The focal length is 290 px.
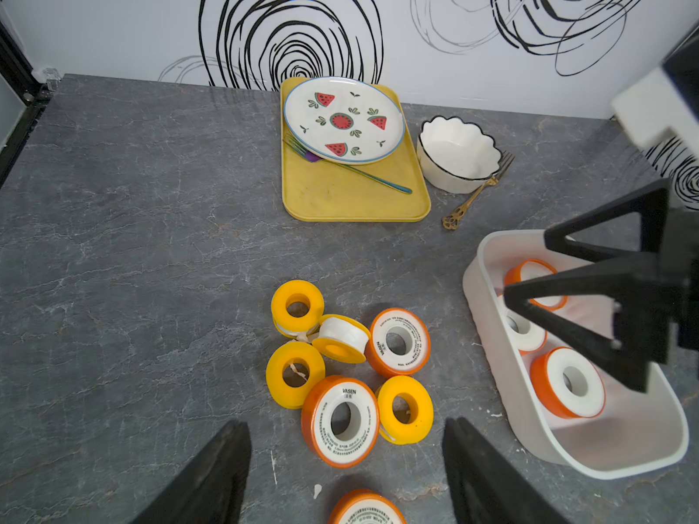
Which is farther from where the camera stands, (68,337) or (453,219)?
(453,219)

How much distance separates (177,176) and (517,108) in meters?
0.698

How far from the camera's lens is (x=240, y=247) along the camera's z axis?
371 millimetres

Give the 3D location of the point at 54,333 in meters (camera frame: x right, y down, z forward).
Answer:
(-0.298, 0.068, 0.290)

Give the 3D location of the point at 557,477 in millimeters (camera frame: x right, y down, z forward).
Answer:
(216, 210, 305)

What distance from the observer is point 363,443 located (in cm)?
26.8

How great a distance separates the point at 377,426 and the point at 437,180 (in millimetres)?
346

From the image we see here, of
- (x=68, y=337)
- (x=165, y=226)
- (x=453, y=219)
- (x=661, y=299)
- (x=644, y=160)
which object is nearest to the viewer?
(x=661, y=299)

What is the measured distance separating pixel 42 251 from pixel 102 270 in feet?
0.236

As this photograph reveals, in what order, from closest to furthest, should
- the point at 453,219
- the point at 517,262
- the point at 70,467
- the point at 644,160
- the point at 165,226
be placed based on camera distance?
the point at 70,467, the point at 165,226, the point at 517,262, the point at 453,219, the point at 644,160

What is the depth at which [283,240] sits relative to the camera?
0.386m

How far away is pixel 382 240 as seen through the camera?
0.415m

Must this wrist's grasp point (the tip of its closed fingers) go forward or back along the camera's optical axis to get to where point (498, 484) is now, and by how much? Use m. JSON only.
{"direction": "back", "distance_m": 0.030}

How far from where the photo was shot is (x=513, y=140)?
58.7 centimetres

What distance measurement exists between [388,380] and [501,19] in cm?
60.6

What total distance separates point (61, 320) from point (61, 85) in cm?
38.2

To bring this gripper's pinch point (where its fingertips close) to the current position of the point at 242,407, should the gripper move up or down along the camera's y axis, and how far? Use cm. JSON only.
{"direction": "down", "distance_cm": 8.4}

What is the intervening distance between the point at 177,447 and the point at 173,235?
224 mm

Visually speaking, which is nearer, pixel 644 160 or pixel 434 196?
pixel 434 196

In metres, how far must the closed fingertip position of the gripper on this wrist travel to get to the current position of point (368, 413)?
0.201

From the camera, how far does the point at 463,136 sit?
1.692 ft

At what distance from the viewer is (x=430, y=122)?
496 mm

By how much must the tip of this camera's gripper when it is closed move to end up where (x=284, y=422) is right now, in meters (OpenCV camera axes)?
(-0.063, 0.098, 0.193)

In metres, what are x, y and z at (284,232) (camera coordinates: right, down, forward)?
(-0.088, -0.037, 0.394)

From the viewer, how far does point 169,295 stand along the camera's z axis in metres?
0.328

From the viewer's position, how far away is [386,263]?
39.7 cm
